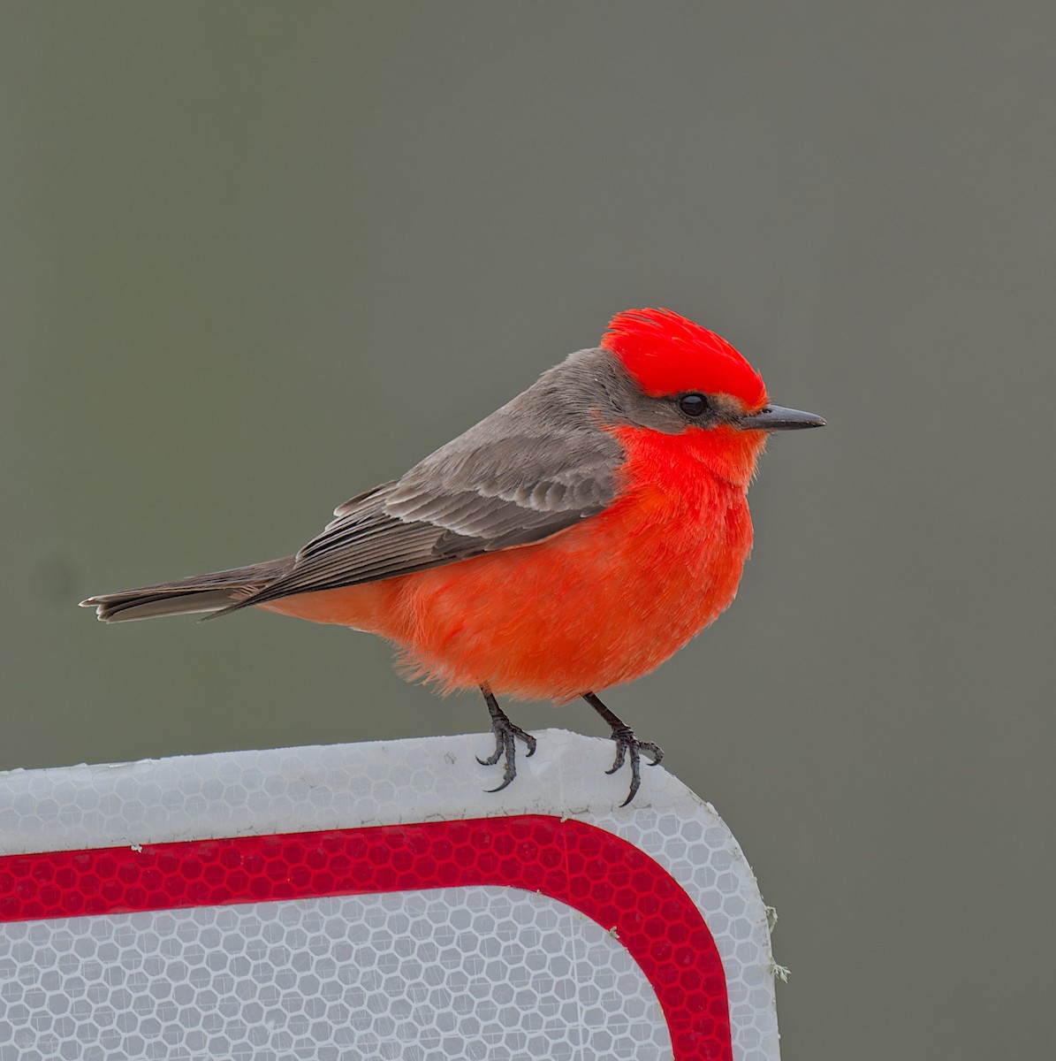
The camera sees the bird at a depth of 33.1 cm.
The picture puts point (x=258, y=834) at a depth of 24.4 cm.
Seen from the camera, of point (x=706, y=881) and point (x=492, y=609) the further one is point (x=492, y=609).
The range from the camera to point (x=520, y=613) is 32.5 cm.
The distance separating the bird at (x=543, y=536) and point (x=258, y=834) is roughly 10.1 cm.
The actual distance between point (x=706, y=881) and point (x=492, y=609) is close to 9.3 cm.
